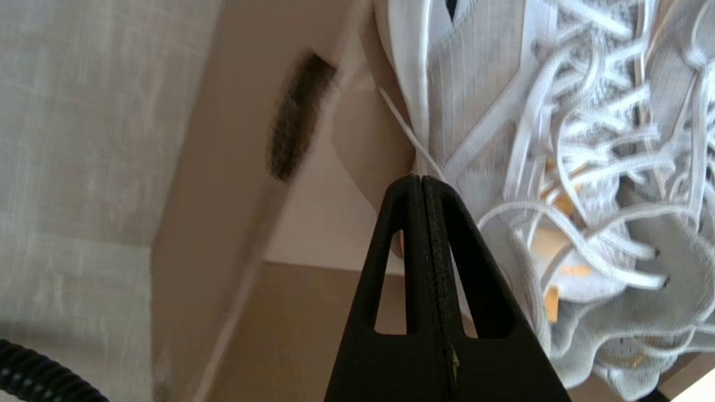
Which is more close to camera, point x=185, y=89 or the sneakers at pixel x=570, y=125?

The sneakers at pixel x=570, y=125

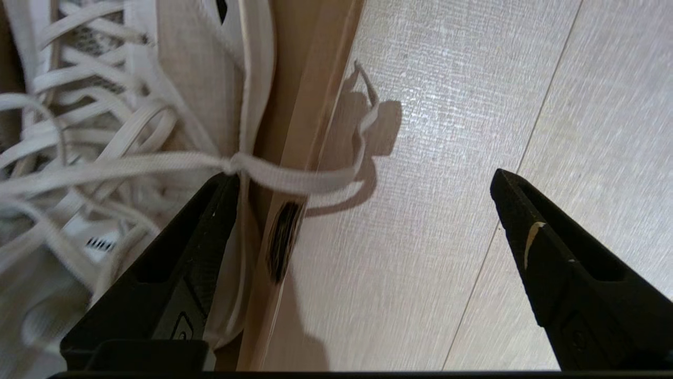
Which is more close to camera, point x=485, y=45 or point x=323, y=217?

Point x=485, y=45

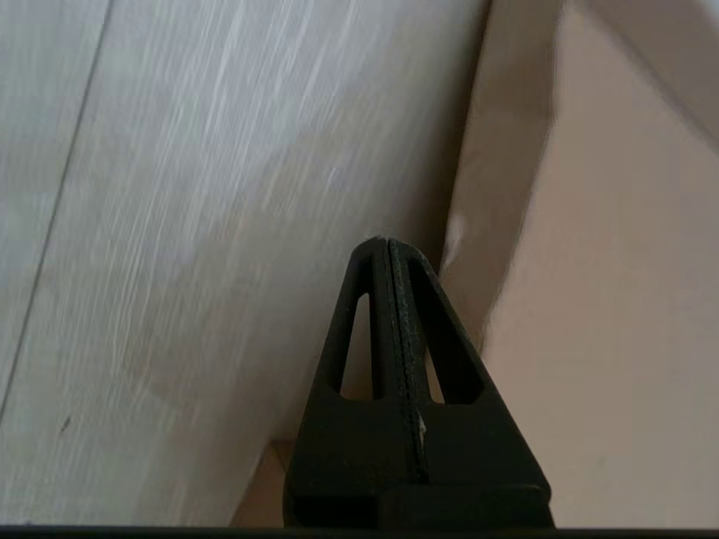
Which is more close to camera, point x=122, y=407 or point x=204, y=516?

Point x=122, y=407

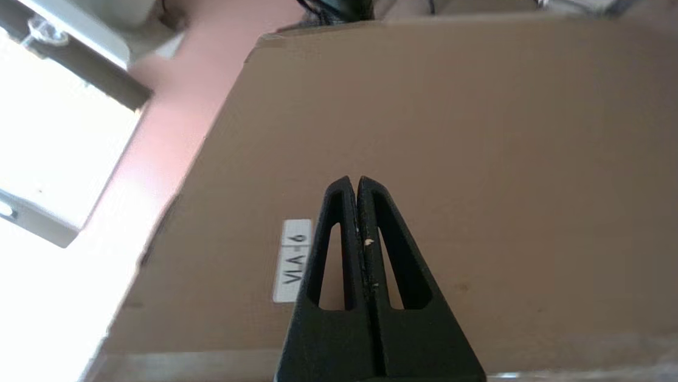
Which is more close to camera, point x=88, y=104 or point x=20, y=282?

Point x=88, y=104

